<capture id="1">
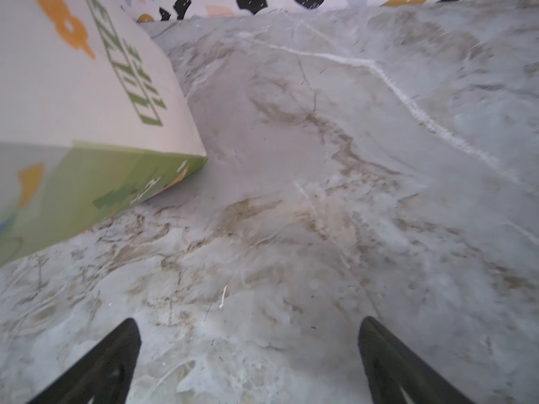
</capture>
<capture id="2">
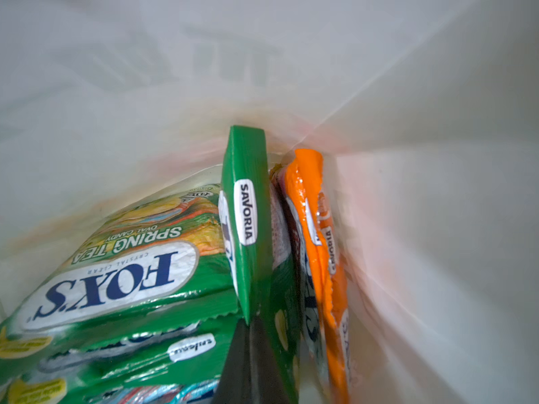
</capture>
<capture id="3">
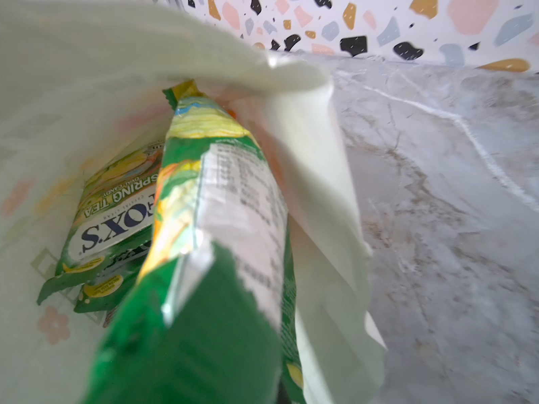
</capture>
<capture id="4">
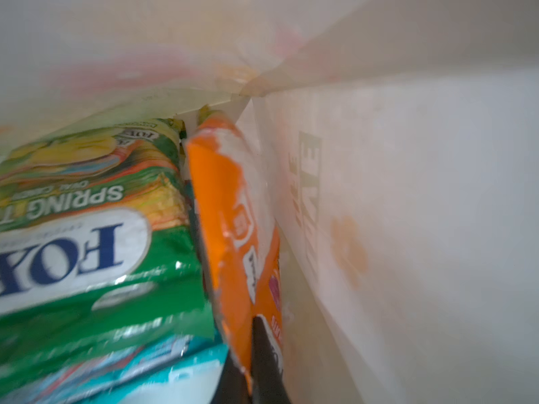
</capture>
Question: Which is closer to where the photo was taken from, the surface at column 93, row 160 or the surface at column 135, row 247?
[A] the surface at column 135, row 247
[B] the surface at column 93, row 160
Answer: [A]

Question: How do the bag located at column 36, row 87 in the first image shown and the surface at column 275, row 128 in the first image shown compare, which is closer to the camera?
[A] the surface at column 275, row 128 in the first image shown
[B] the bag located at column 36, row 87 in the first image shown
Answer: [B]

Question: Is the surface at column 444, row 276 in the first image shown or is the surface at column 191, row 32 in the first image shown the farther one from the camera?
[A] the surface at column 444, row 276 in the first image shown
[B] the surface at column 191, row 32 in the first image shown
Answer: [B]

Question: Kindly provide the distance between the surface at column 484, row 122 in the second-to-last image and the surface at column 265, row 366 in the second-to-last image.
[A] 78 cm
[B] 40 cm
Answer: [B]

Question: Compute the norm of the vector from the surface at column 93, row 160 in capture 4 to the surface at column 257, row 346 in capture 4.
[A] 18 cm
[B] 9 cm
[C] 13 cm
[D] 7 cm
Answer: [C]

